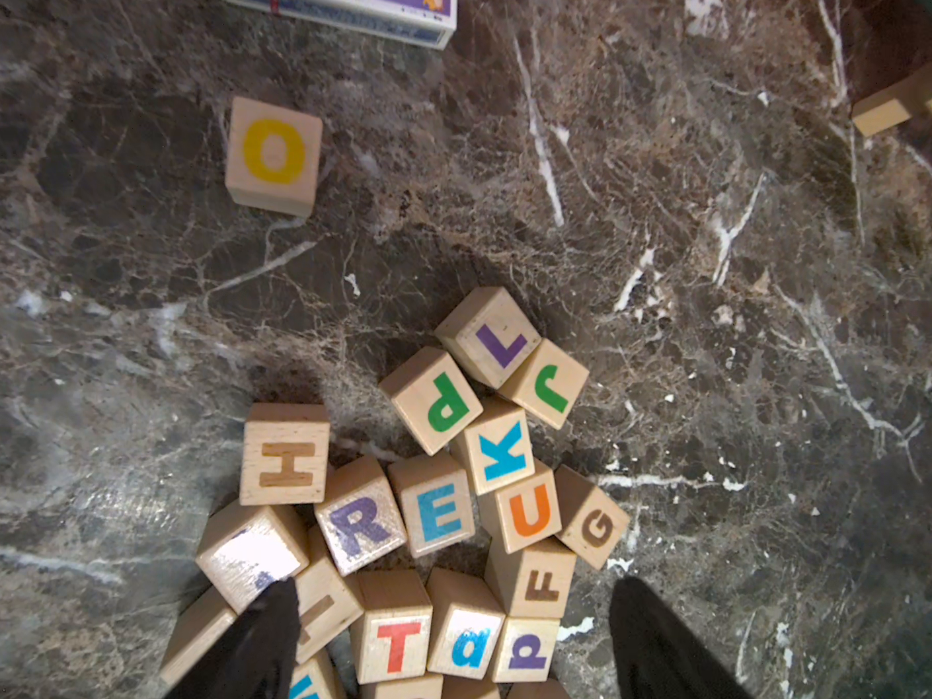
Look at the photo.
Should the camera pan right to bring the brown letter located at column 288, row 478 to the centre of the shot?
no
Were the wrist camera rolled upside down about its lens axis, would the letter block located at column 429, row 392 show up to the right or left of the brown letter located at column 288, row 478?
left
